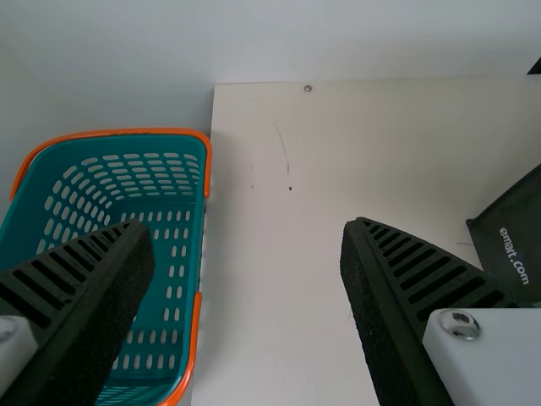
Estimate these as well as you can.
How far away from the viewer does the bag at (x=516, y=241) sit, in inches? Reply in plain English. -> Roughly 14.2 inches from the viewpoint.
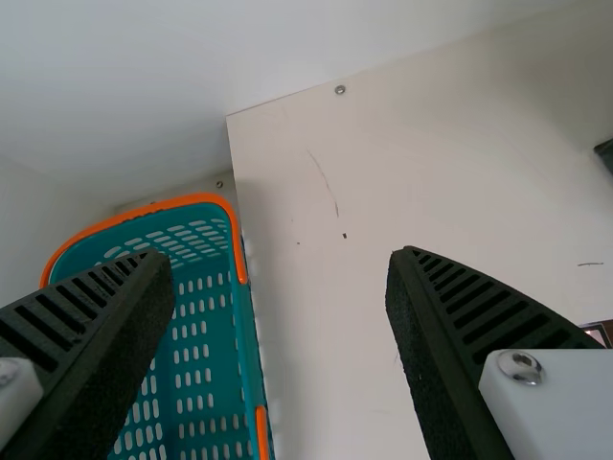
How far away from the viewer does the teal basket at (x=196, y=356) sit, in inches? Reply in plain English. -> Roughly 23.4 inches from the viewpoint.
